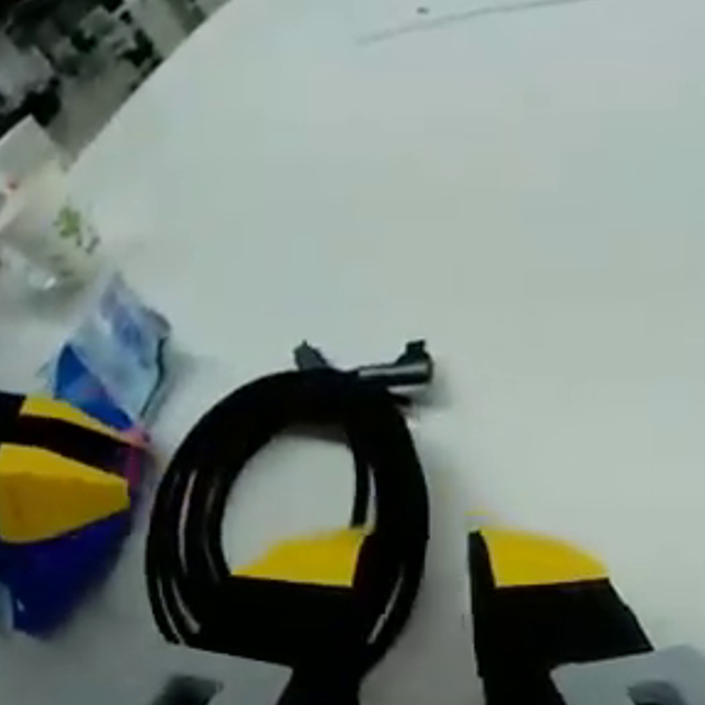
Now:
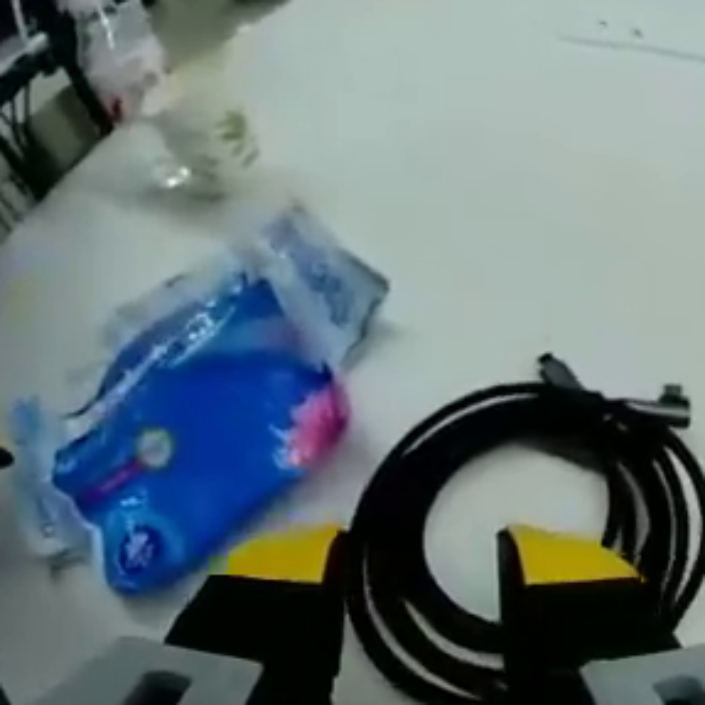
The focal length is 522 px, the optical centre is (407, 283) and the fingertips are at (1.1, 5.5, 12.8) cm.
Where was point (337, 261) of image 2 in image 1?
[137, 314]
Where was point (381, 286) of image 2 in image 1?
[164, 326]
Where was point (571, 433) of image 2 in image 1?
[327, 415]
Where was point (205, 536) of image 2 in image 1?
[72, 576]
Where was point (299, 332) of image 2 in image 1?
[104, 385]
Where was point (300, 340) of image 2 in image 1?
[107, 391]
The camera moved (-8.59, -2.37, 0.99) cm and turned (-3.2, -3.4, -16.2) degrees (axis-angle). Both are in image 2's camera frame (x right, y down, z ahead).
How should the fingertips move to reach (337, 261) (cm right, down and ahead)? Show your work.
In image 1: (137, 314)
Lens distortion: too large to triangulate
Estimated depth ≈ 22.7 cm
Right of the camera = (x − centre x) × depth ÷ focal length = (337 − 407) × 22.7 ÷ 522 = -3.0 cm
Down from the camera = (y − centre y) × depth ÷ focal length = (261 − 283) × 22.7 ÷ 522 = -1.0 cm
From the fingertips = (right, down, depth) − fingertips = (-3.0, -1.0, 22.7) − (1.1, 5.5, 12.8) = (-4.1, -6.5, 9.9) cm
Between the fingers? no
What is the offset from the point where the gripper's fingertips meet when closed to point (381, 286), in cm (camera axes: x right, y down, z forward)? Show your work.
In image 1: (164, 326)
Lens distortion: too large to triangulate
Estimated depth ≈ 21.1 cm
Right of the camera = (x − centre x) × depth ÷ focal length = (381 − 407) × 21.1 ÷ 522 = -1.1 cm
Down from the camera = (y − centre y) × depth ÷ focal length = (286 − 283) × 21.1 ÷ 522 = 0.1 cm
From the fingertips = (right, down, depth) − fingertips = (-1.1, 0.1, 21.1) − (1.1, 5.5, 12.8) = (-2.2, -5.4, 8.3) cm
Between the fingers? no
